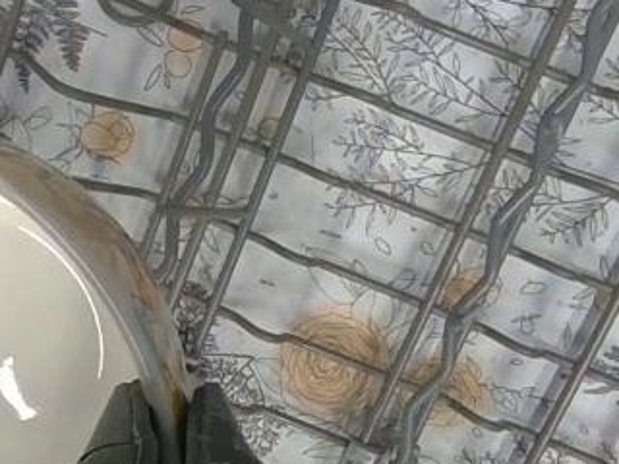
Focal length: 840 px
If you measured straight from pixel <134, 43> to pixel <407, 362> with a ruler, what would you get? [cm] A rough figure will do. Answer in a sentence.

They're about 15 cm apart.

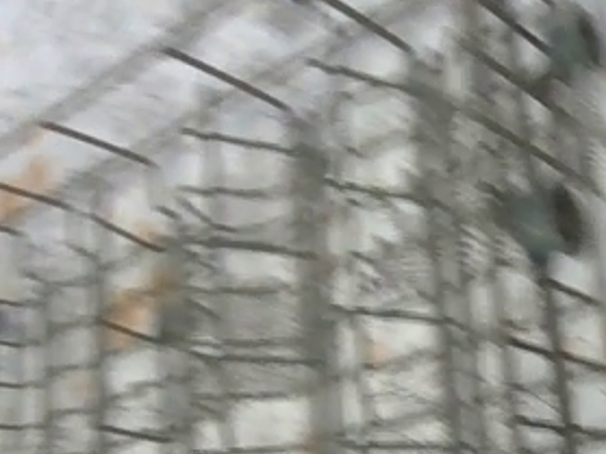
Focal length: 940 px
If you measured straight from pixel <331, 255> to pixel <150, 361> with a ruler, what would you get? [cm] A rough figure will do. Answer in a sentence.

They're about 15 cm apart.

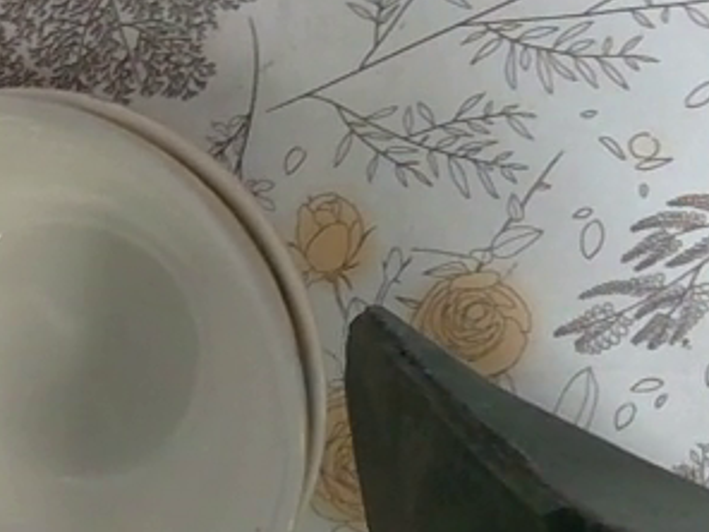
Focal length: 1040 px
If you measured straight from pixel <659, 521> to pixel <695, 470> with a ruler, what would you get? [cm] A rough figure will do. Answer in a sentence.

They're about 19 cm apart.

